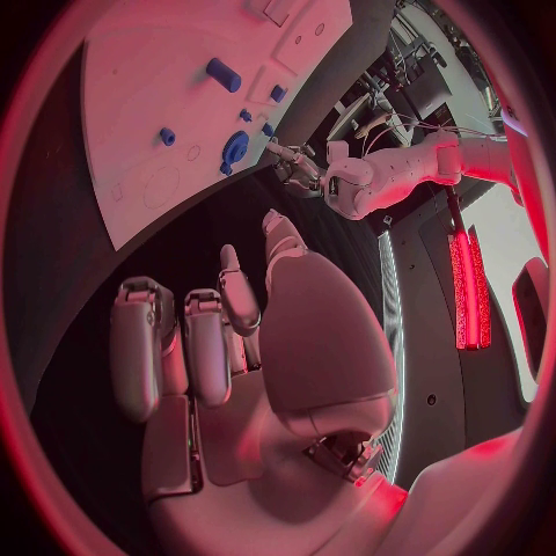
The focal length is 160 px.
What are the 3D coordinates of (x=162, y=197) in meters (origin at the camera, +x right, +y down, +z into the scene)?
(-0.170, -0.098, 0.192)

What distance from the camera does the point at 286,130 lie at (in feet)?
1.27

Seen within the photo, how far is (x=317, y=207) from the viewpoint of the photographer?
1.30 metres

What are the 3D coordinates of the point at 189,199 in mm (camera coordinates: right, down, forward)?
(-168, -124, 270)

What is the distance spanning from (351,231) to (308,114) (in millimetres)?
1511

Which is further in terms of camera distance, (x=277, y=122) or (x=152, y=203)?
(x=277, y=122)

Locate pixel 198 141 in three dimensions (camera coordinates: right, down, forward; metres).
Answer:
(-0.108, -0.156, 0.178)

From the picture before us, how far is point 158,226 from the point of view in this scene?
9.24 inches

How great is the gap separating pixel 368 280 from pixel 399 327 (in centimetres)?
51.4

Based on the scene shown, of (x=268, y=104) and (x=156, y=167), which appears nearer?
(x=156, y=167)

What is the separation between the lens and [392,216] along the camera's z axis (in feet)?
7.54

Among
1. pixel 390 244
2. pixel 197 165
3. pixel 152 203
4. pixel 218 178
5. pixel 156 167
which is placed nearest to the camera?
pixel 156 167

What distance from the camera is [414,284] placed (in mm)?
1363

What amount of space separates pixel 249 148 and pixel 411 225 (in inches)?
114.27

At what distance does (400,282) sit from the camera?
1567 millimetres

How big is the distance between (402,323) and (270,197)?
1.56 m

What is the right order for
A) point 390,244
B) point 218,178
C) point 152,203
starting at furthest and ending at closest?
point 390,244 → point 218,178 → point 152,203

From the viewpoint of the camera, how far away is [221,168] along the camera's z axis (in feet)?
0.91

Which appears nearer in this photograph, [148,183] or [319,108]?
[148,183]

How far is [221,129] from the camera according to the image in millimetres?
196

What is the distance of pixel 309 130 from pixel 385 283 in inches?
75.02

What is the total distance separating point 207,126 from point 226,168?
0.352 ft

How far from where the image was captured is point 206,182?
276 millimetres
